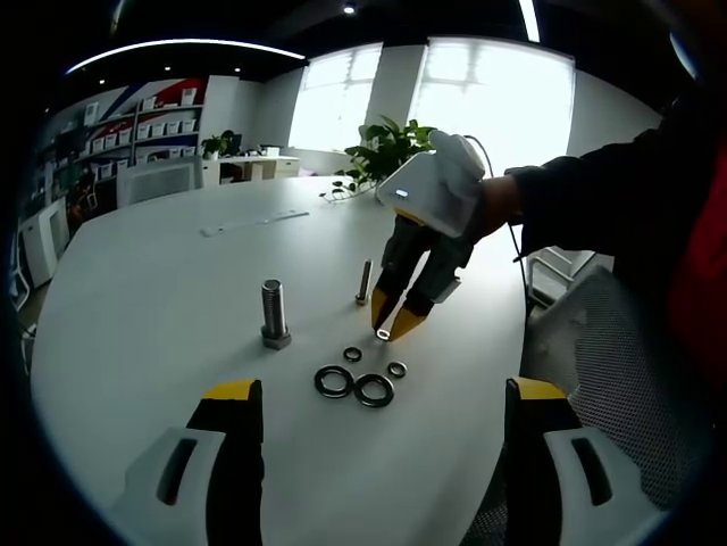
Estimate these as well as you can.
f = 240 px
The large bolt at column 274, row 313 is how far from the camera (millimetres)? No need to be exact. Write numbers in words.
Two hundred seven millimetres
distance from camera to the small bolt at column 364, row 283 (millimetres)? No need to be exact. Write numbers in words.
Three hundred five millimetres
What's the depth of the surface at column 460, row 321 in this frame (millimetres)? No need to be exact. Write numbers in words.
Three hundred twenty-nine millimetres
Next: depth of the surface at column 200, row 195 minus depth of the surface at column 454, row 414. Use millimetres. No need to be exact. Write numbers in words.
Five hundred four millimetres
